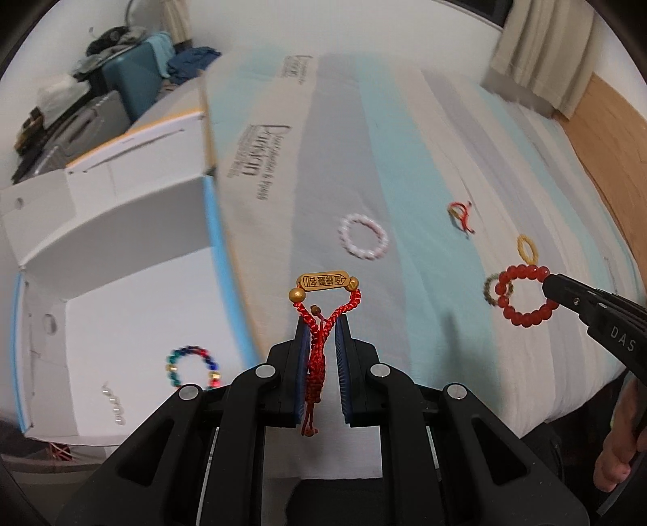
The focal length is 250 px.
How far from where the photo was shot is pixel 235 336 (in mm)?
268

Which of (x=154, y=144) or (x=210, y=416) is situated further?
(x=154, y=144)

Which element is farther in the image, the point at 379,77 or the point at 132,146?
the point at 379,77

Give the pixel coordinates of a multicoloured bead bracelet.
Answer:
(192, 366)

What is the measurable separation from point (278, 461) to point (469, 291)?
0.336 metres

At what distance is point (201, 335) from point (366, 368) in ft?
0.800

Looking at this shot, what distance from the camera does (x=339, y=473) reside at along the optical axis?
208 mm

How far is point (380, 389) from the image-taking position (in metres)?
0.072

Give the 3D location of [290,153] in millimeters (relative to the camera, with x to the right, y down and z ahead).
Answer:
(-60, -217, 445)

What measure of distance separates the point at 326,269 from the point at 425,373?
0.595 feet

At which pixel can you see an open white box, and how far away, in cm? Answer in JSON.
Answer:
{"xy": [134, 308], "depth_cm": 26.6}

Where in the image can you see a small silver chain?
(113, 403)

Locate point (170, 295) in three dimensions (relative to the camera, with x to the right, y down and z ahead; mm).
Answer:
(-196, 39, 282)

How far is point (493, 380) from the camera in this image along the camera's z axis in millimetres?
254

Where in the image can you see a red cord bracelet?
(320, 352)

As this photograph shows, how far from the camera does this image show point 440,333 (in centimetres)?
28.7

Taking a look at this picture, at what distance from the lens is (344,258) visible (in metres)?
0.328

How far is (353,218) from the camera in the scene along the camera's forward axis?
36.1cm

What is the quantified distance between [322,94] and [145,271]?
665 millimetres

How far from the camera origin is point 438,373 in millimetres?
261

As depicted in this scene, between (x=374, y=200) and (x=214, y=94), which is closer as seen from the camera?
(x=374, y=200)
